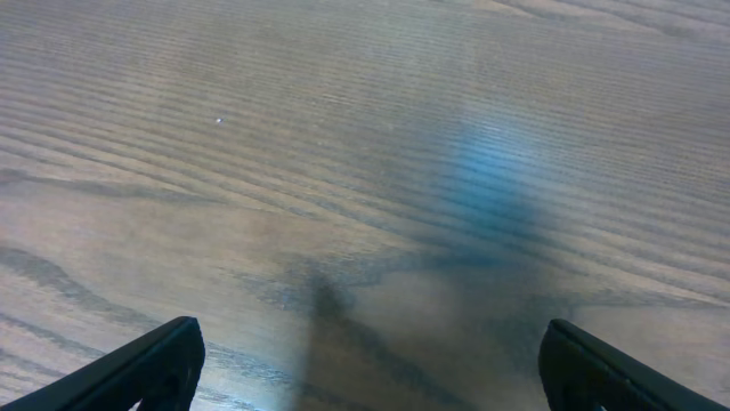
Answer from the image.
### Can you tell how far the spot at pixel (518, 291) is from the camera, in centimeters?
About 17.4 cm.

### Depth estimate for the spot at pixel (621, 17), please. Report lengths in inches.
I'd estimate 9.8 in.

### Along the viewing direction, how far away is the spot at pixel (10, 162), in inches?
It's roughly 8.2 in from the lens.

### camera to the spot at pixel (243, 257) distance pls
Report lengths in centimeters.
I'd estimate 18.3 cm.

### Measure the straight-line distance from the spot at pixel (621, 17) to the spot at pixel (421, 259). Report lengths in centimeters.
Close to 22.4 cm.

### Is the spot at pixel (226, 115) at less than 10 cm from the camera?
no

